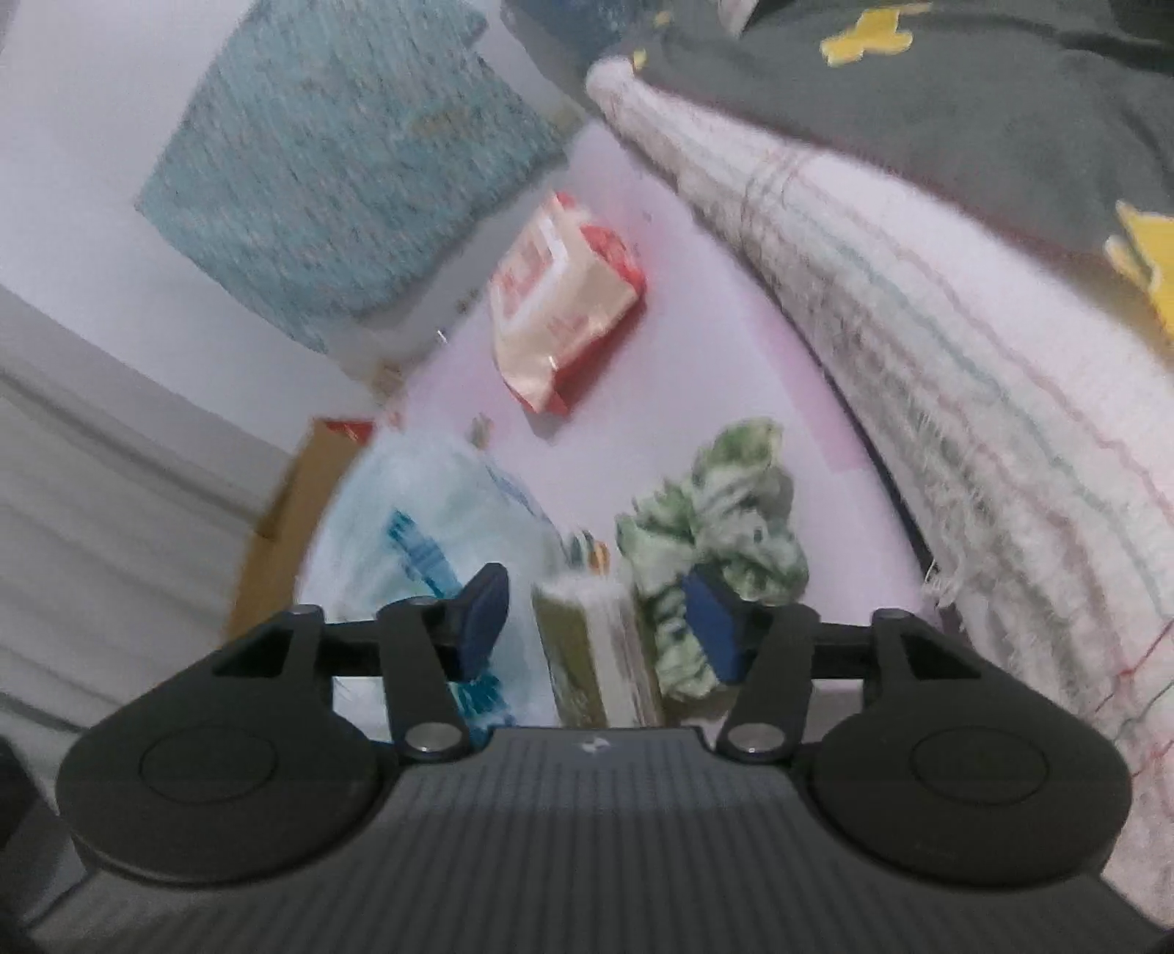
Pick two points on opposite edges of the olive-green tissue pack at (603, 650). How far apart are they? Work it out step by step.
Actual size ≈ 2.6 cm
Endpoints: (549, 663), (644, 641)
Apparent size = √((644 - 549)² + (663 - 641)²) = 98 px
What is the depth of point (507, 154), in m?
1.580
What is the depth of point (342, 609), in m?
0.269
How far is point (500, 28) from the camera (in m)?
1.274
